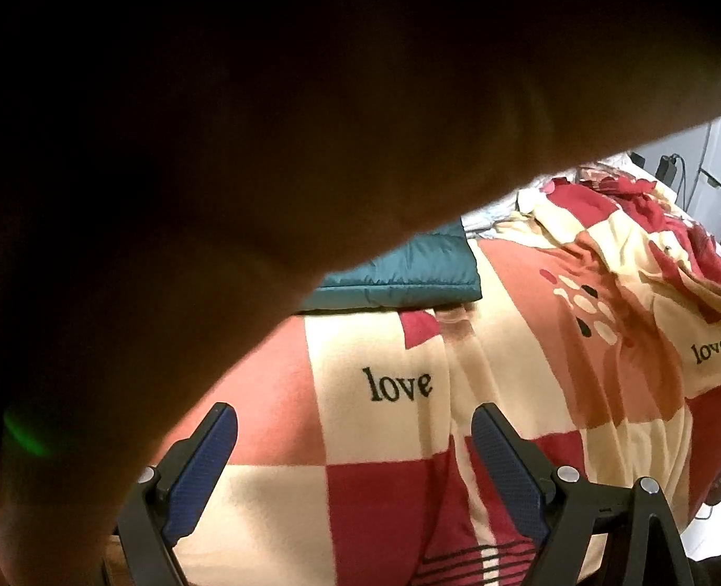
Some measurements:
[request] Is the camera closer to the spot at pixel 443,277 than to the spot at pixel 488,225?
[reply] Yes.
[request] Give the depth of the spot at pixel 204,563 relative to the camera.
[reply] 11.3cm.
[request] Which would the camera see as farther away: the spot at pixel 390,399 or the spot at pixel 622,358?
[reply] The spot at pixel 622,358.
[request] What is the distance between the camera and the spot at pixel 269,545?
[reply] 13.0cm.
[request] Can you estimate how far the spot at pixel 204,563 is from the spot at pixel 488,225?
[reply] 48.1cm.
